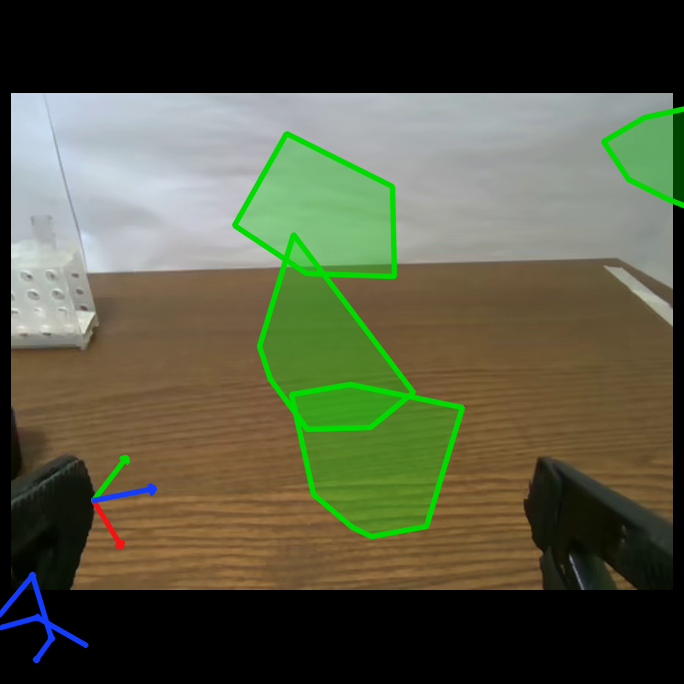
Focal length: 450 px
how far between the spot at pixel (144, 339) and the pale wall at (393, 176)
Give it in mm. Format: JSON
{"answer_mm": 370}

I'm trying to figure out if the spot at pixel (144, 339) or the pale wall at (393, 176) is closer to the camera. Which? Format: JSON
{"answer": "spot at pixel (144, 339)"}

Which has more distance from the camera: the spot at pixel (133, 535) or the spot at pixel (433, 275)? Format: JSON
{"answer": "spot at pixel (433, 275)"}

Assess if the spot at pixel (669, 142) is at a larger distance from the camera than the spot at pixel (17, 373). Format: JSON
{"answer": true}

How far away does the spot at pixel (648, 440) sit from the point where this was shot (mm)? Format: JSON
{"answer_mm": 376}

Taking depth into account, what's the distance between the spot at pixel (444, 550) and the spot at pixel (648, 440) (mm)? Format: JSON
{"answer_mm": 214}

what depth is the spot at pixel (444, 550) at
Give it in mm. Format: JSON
{"answer_mm": 277}

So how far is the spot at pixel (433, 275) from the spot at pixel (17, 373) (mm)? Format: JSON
{"answer_mm": 501}

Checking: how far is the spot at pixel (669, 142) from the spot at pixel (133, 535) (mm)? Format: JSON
{"answer_mm": 780}

